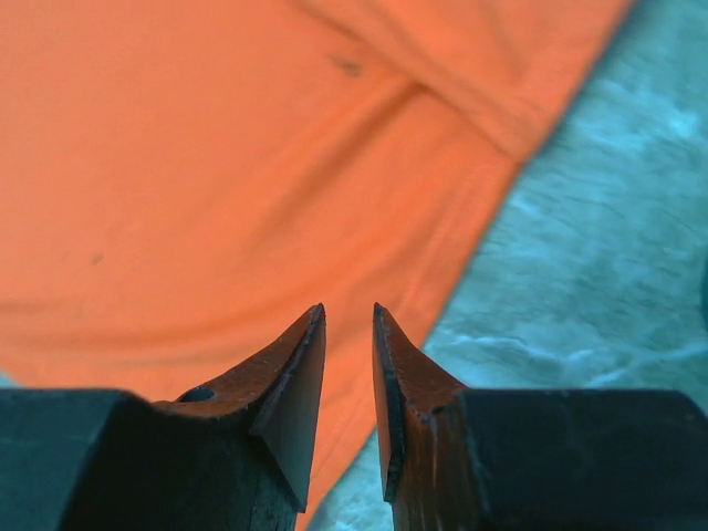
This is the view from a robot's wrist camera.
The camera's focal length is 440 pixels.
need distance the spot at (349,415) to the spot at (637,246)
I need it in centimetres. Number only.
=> 16.1
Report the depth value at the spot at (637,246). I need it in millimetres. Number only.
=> 188
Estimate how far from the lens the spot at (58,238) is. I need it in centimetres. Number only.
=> 25.3
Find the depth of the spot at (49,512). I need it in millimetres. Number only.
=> 29
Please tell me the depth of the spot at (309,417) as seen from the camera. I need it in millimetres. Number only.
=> 123
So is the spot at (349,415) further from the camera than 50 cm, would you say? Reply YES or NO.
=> NO
